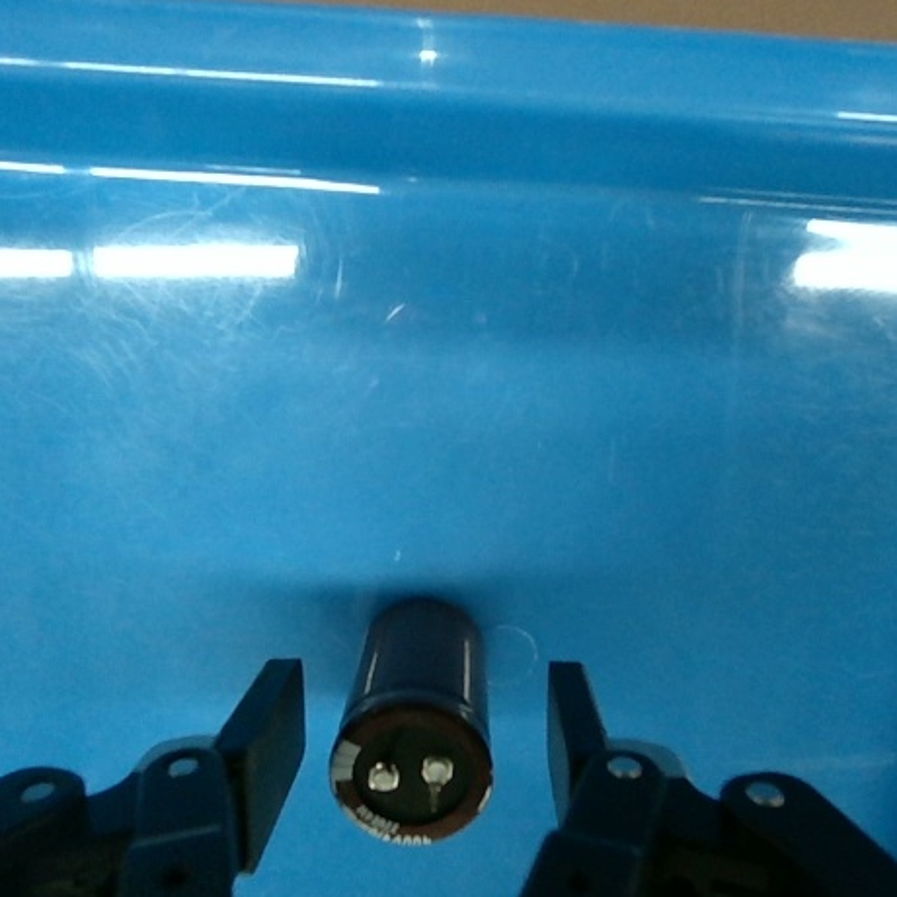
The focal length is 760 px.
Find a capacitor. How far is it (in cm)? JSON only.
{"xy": [418, 718], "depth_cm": 13.4}
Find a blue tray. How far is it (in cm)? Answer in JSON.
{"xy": [623, 453], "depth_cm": 17.2}
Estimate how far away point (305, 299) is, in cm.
16.3
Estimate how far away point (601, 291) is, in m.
0.16
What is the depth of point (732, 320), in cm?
16.5
